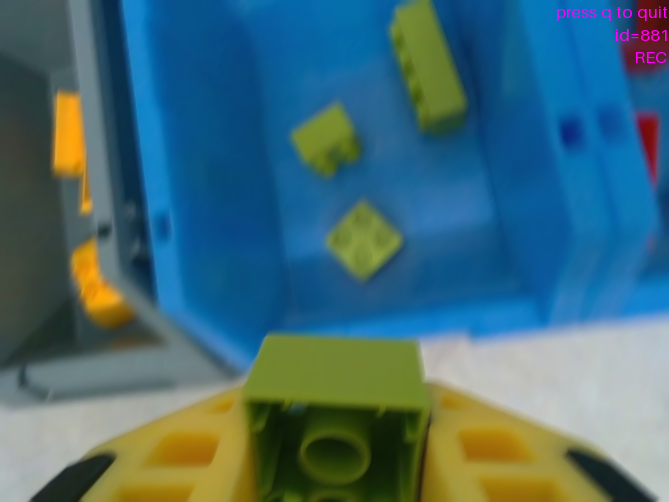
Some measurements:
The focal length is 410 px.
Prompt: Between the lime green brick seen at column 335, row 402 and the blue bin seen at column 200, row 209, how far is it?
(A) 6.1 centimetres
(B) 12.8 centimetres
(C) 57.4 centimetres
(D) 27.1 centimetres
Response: B

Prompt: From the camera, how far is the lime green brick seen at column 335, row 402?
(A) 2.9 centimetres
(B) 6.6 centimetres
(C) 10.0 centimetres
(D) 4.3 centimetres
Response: B

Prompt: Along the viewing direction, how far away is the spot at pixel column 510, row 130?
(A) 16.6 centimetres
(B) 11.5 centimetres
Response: A

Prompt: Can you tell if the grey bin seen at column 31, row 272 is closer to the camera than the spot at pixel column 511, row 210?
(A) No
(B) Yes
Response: A

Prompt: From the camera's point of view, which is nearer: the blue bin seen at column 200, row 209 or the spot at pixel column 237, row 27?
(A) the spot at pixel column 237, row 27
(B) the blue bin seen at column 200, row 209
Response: B

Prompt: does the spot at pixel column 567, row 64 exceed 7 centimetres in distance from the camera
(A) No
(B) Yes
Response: B

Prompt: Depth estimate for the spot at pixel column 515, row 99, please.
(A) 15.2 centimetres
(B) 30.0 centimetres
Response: A

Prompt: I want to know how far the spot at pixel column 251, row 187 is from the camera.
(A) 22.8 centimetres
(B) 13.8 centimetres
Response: A

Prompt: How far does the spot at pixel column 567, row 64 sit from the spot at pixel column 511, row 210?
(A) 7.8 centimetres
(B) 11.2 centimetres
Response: A

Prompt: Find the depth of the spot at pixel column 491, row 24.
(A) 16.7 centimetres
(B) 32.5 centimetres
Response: A

